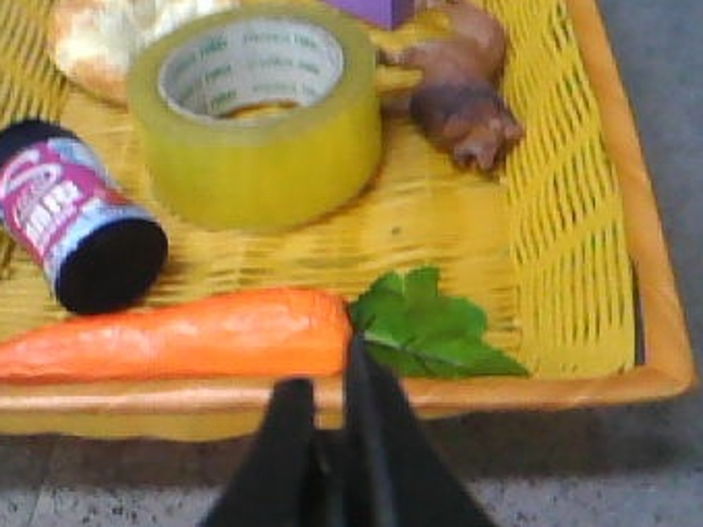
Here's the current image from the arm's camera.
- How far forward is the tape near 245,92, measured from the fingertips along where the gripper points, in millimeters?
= 381
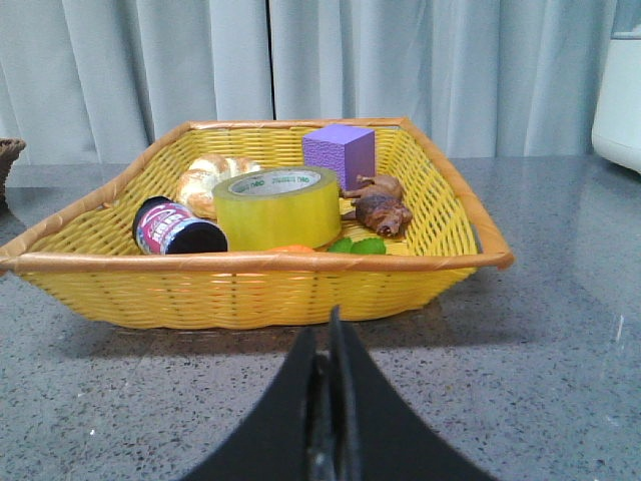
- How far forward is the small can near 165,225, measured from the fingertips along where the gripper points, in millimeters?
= 238
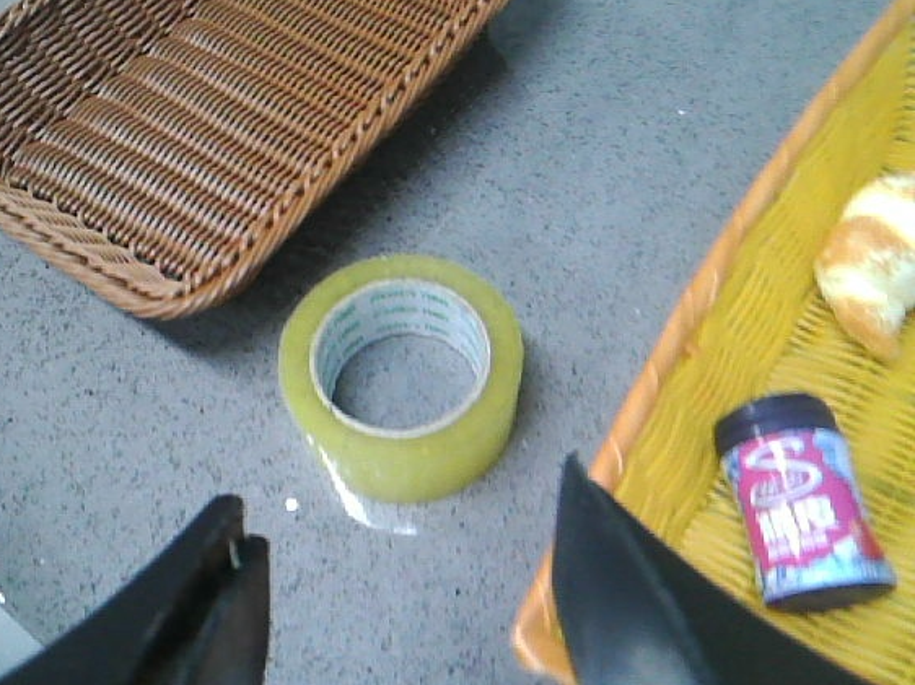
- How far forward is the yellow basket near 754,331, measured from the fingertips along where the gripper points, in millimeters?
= 251
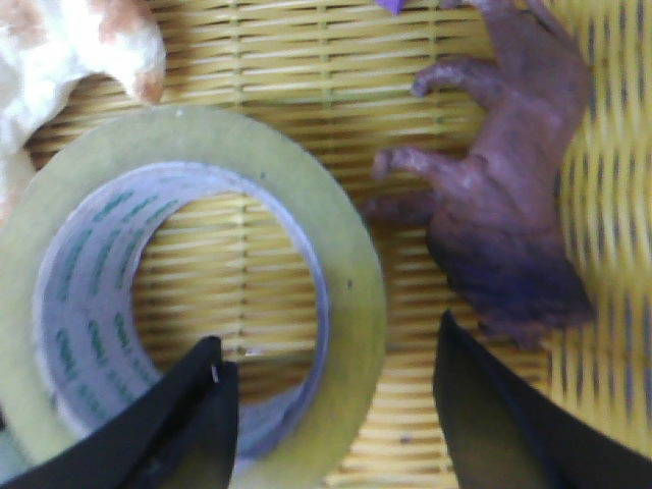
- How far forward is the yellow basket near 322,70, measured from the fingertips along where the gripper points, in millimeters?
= 94
